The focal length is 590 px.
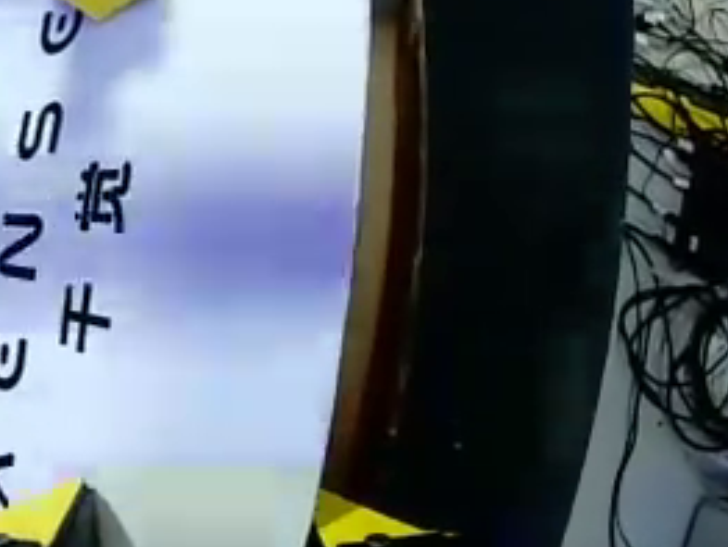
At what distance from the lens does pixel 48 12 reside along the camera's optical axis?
0.395 feet

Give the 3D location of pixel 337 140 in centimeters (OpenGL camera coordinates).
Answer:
(-0.4, 2.2, -9.4)

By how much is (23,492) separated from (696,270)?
101.6 centimetres

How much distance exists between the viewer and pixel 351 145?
93mm

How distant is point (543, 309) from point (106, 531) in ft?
0.465

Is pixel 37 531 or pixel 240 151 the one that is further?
pixel 240 151

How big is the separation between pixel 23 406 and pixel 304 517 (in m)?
0.064

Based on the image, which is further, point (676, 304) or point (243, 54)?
point (676, 304)

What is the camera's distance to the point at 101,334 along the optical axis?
0.349ft

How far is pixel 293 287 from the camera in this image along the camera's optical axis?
9.1 cm

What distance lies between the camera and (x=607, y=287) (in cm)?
18.7

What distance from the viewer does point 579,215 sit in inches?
7.40

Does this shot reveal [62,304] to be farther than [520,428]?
No

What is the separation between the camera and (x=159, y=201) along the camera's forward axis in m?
0.104

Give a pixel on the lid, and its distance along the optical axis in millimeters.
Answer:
(131, 234), 106 millimeters

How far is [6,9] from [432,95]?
133 millimetres

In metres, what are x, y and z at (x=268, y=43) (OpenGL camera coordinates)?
(-0.015, 0.041, -0.098)

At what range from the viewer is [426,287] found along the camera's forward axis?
0.590ft
